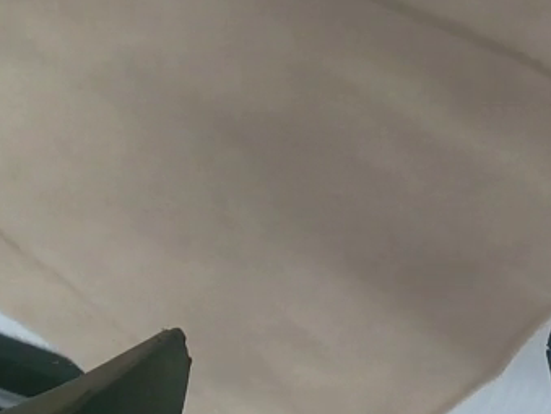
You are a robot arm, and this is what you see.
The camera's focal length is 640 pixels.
nearer the camera? pixel 272,278 or pixel 451,51 Answer: Pixel 451,51.
Guess how far pixel 324,262 is from the lens. Use mm. No need to be exact. Answer: 193 mm.
How far do you reckon pixel 272,278 is from pixel 324,262 (mm)? No need to be exact. Answer: 18 mm.
Is pixel 491,192 less than 300 mm away from where the picture was taken? Answer: Yes.
Pixel 173,242 is how far from pixel 491,192 (mm)? No need to be exact. Answer: 96 mm.
From the camera, how far is pixel 39,265 (mm)? No need to be exact. Answer: 211 mm.
